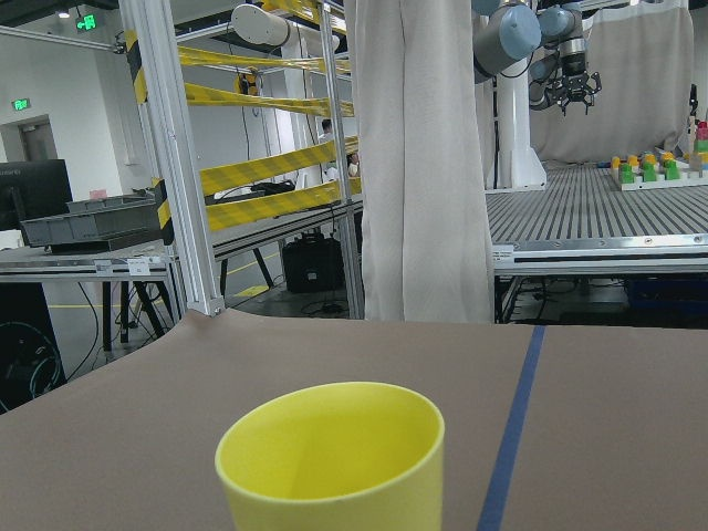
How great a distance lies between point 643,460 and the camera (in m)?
0.281

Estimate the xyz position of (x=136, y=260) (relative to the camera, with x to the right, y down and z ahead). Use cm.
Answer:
(-64.4, -2.4, 152.1)

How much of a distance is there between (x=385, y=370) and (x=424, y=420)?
0.251 meters

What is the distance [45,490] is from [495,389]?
0.307 m

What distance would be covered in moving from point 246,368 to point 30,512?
0.666 ft

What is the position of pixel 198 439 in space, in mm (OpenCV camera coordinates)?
(-109, 120, 361)

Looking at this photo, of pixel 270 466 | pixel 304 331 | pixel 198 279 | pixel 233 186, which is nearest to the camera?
pixel 270 466

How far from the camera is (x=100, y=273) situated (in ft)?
5.276

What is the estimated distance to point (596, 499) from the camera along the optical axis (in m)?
0.256

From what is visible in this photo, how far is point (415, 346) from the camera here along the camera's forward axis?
0.481m

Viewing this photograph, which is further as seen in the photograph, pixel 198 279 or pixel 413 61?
pixel 413 61

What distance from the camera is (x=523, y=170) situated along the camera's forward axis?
2122 mm

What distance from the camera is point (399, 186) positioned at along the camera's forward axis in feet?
3.502

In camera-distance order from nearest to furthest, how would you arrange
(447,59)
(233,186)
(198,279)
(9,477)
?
(9,477) < (198,279) < (447,59) < (233,186)

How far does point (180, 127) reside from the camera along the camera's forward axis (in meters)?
0.590

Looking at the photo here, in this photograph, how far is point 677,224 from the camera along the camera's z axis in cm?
107.0

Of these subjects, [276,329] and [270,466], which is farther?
[276,329]

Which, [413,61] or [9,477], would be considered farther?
[413,61]

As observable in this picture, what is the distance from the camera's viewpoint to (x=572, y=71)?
168.7 cm

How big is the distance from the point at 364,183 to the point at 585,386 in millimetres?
795

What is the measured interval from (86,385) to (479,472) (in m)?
0.373

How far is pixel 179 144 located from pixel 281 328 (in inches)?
9.45

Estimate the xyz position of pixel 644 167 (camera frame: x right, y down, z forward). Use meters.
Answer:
(0.981, -0.342, 1.738)
